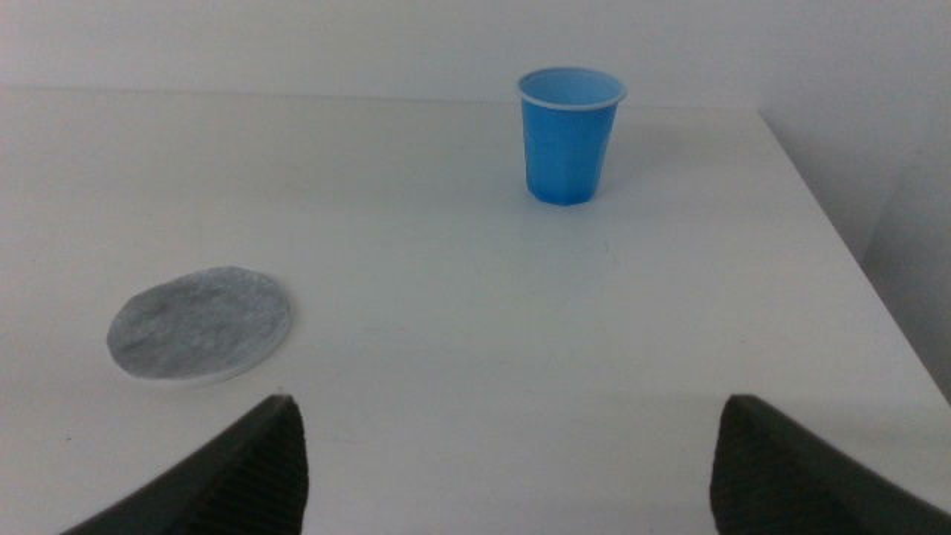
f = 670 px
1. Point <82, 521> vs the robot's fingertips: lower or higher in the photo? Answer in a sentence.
In the photo, point <82, 521> appears lower than the robot's fingertips.
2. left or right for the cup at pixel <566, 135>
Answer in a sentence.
The lateral correction needed for the cup at pixel <566, 135> is to the right.
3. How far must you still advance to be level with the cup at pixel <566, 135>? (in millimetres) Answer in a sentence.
The axial distance from the jaws to the cup at pixel <566, 135> is 328 millimetres.
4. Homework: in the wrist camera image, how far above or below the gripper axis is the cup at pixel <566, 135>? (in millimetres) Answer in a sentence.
On the wrist cam picture, the cup at pixel <566, 135> is away from where the fingers aim, vertically, by 6 millimetres up.
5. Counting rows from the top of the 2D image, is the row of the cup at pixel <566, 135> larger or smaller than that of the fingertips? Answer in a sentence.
The row number is smaller for the cup at pixel <566, 135>.
